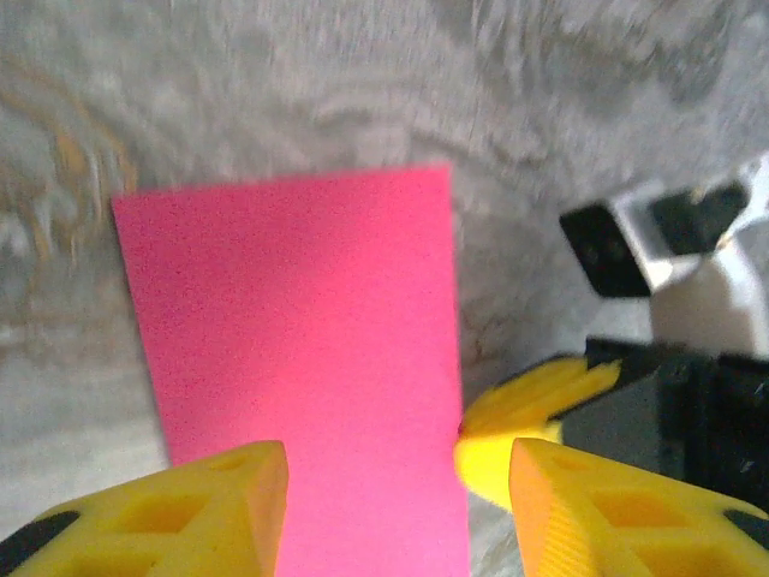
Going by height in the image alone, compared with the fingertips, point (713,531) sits lower.
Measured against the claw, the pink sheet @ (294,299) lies left.
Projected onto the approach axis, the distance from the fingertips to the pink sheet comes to 6.6 centimetres.
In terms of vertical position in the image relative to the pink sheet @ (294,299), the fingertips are further down.
